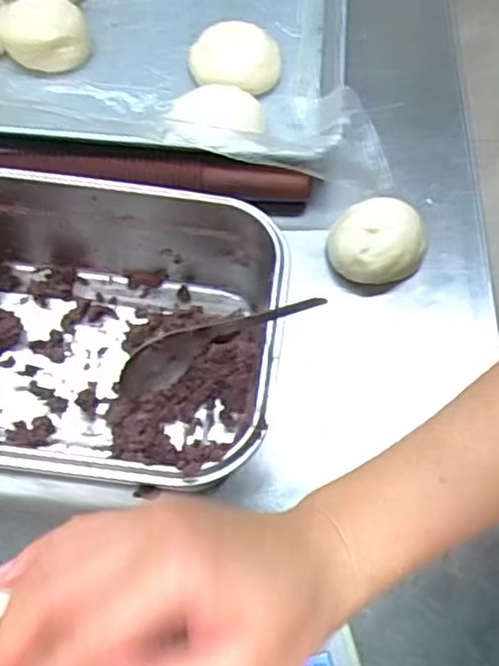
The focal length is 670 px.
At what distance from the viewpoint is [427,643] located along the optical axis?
1.324ft

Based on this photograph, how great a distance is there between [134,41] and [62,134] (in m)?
0.198

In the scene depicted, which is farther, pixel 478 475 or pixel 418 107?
pixel 418 107

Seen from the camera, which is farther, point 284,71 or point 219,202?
point 284,71

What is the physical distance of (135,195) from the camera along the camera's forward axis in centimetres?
45.5

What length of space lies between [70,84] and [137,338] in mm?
297

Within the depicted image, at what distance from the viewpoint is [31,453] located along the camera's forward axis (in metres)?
0.364

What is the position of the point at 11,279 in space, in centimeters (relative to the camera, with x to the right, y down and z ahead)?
(-18.5, -4.1, 52.7)

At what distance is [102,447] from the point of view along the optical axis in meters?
0.461

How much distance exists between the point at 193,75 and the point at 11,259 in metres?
0.252

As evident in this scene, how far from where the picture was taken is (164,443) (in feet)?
1.475

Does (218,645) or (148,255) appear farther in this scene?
(148,255)

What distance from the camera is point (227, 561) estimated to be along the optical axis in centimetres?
22.6

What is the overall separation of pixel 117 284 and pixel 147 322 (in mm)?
47

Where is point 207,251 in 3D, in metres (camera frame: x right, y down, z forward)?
(-0.030, -0.059, 0.491)

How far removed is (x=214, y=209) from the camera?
1.485 feet

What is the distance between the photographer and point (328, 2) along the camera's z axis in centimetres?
68.3

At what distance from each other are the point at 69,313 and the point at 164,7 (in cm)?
37.5

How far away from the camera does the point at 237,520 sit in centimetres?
25.2

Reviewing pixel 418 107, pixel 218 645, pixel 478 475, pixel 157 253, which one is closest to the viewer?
pixel 218 645

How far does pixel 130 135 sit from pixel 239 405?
8.91 inches

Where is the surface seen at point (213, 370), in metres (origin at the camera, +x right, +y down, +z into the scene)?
(-0.025, 0.026, 0.470)

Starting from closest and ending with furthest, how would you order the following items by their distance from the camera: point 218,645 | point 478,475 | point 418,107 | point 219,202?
point 218,645, point 478,475, point 219,202, point 418,107
